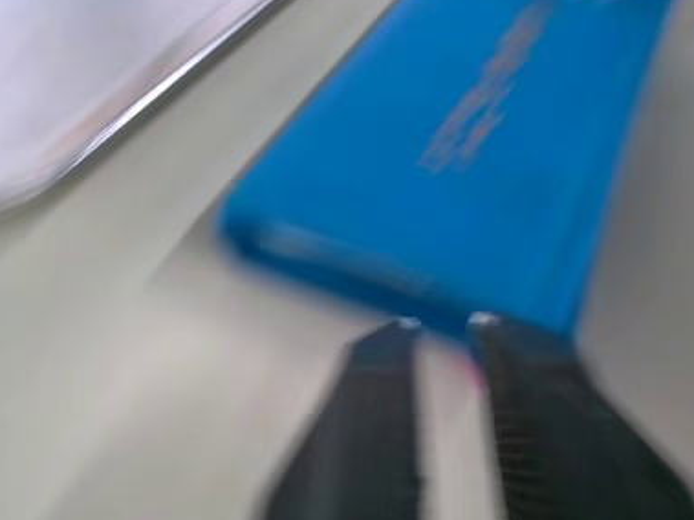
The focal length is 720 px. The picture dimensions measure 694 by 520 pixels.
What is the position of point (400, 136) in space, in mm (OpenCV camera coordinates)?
(13, -31, 179)

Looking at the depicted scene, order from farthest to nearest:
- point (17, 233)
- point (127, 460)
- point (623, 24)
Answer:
point (623, 24), point (17, 233), point (127, 460)

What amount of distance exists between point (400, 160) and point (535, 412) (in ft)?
0.355

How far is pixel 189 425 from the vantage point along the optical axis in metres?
0.156

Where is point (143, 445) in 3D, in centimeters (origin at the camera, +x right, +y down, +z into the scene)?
(-4.2, 3.9, 15.1)

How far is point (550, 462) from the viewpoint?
0.066m

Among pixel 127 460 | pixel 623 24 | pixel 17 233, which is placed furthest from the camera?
pixel 623 24

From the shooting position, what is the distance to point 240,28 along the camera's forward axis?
250 millimetres

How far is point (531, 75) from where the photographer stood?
0.664 ft

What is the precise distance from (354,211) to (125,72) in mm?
114

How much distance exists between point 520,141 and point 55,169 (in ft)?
0.402

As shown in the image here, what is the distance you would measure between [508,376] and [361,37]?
0.207 metres

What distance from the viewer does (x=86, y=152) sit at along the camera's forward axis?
199 millimetres

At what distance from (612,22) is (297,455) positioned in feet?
0.670

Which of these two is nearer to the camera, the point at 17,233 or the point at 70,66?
the point at 17,233

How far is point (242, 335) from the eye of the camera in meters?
0.173

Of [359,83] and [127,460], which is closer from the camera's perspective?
[127,460]

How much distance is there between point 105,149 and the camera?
8.06 inches

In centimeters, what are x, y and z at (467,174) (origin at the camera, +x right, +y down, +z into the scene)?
(2.9, -2.0, 16.9)

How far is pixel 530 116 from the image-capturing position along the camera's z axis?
0.189 meters

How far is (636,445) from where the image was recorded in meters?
0.069

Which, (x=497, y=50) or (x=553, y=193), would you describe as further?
(x=497, y=50)

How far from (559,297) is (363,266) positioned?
42 mm
